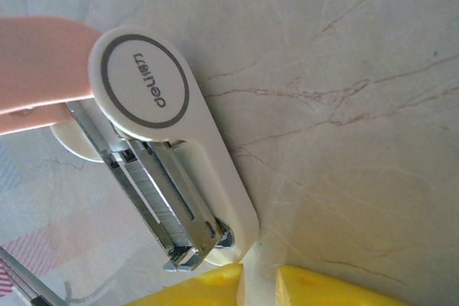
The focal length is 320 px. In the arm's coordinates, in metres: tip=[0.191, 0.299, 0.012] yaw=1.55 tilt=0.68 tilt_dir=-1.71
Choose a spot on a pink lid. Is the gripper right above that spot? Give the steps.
Pink lid: pixel (37, 60)
Where the gripper would land: (267, 274)
Error right in the image: about -0.027 m
Error up in the image: about 0.062 m
Image right, in the arm's axes = (cos(yaw), sin(yaw)) = (cos(1.55), sin(1.55)) = (0.021, 1.000)
Image up, in the arm's axes = (-sin(yaw), cos(yaw)) = (-1.000, 0.021)
Move = error right * image right + error up * image up = -0.027 * (0.021, 1.000) + 0.062 * (-1.000, 0.021) = (-0.063, -0.026) m
New position = tip + move = (0.191, 0.299) + (-0.063, -0.026) = (0.128, 0.273) m
Length of the move = sqrt((-0.063)^2 + (-0.026)^2) = 0.068 m
Lined up (within 0.02 m)? 0.068 >= 0.02, so no
